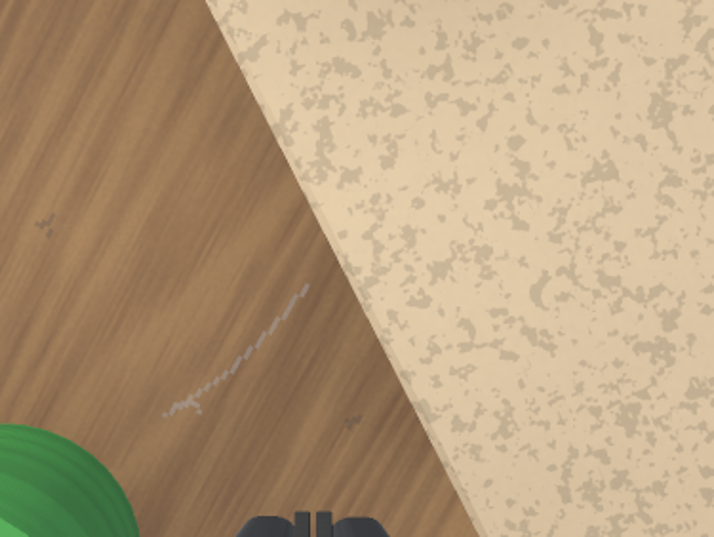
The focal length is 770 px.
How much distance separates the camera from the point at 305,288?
11.6 cm

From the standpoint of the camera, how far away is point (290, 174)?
113mm

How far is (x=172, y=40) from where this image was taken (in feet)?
0.360

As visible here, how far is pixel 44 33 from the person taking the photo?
0.109m

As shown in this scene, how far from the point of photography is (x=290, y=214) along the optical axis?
0.374 ft

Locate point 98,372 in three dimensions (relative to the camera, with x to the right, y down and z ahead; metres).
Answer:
(-0.040, 0.016, 0.116)

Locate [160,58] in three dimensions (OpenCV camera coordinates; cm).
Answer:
(-2.9, -3.1, 11.0)

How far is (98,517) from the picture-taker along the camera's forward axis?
107mm

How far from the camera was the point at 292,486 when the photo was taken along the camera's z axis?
12.0cm

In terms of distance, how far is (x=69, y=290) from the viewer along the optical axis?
0.114 metres

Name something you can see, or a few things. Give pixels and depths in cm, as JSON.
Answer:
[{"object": "box", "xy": [598, 178], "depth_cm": 7.2}]
